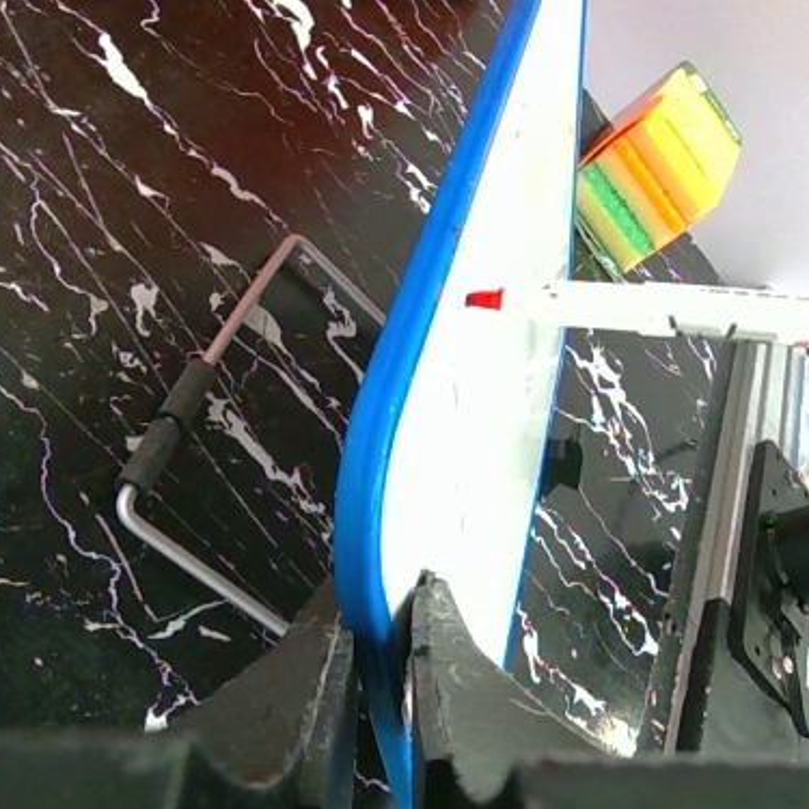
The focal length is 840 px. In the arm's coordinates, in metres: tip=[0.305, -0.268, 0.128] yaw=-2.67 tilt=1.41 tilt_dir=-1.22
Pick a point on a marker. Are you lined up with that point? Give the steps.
Marker: pixel (652, 309)
Going straight down, the gripper lands at: (378, 600)
Error right in the picture ≈ 0.026 m
Error up in the picture ≈ 0.052 m
Picture right, in the arm's axes = (cos(yaw), sin(yaw)) = (cos(-2.67), sin(-2.67)) = (-0.891, -0.454)
Picture up, in the arm's axes = (-sin(yaw), cos(yaw)) = (0.454, -0.891)
Move = error right · picture right + error up · picture up = 0.026 · (-0.891, -0.454) + 0.052 · (0.454, -0.891) = (0.000, -0.058) m
Goal = tip + move = (0.305, -0.268) + (0.000, -0.058) = (0.305, -0.326) m
Length of the move = √(0.000² + (-0.058)²) = 0.058 m
Lined up (within 0.02 m)? 0.058 ≥ 0.02, so no
